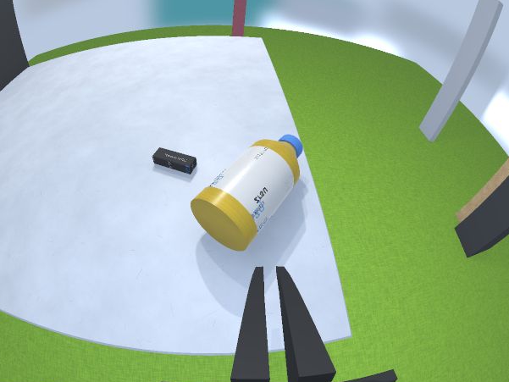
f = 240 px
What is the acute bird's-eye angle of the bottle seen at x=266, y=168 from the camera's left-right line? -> 56°.
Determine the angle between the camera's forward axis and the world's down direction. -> 38°.
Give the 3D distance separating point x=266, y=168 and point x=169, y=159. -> 12.5cm.
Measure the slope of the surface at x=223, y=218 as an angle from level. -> 90°.
